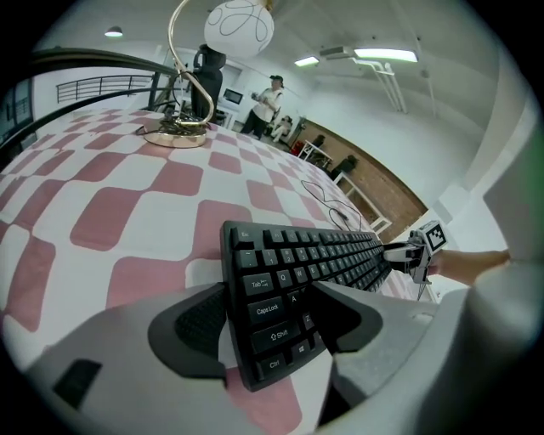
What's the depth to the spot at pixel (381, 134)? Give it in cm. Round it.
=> 223 centimetres.
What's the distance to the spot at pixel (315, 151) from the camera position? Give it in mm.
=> 3795 millimetres.
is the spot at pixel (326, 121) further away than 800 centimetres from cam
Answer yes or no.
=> No.
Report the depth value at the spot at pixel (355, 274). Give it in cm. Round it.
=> 15 centimetres.
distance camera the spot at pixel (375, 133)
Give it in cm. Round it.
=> 235 centimetres.
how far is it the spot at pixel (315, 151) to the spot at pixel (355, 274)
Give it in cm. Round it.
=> 449 centimetres.
